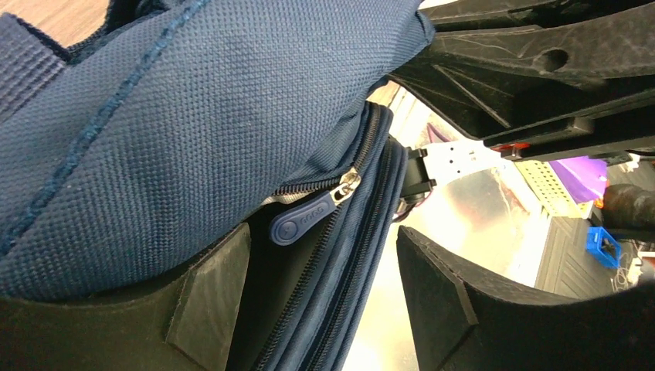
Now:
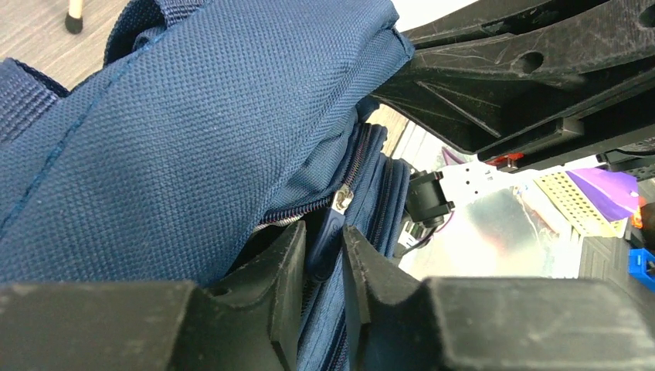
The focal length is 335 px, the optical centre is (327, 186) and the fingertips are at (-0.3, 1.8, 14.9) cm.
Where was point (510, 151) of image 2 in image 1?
[517, 140]
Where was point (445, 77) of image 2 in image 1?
[463, 64]
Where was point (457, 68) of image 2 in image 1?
[477, 57]
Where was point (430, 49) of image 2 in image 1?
[451, 33]
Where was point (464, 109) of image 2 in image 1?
[477, 96]
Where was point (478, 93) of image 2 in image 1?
[494, 81]
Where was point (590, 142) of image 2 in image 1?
[598, 143]
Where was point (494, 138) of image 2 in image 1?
[503, 128]
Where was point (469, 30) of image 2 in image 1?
[494, 15]
